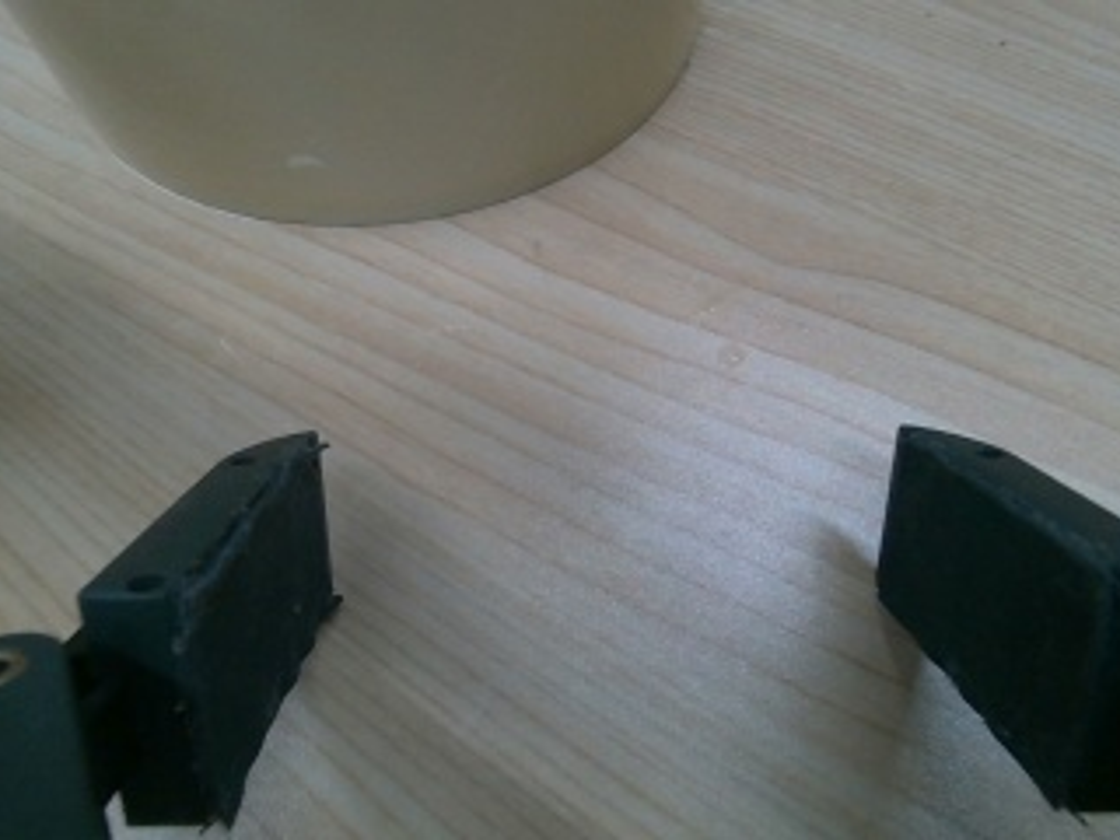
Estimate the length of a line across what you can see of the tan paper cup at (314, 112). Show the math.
Real size ≈ 10.0 cm
Edge pixels: (89, 112), (649, 112)
Size in the image = 649 − 89 = 560 px
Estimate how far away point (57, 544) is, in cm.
10.6
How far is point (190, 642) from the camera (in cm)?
5.8
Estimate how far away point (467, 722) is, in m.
0.095
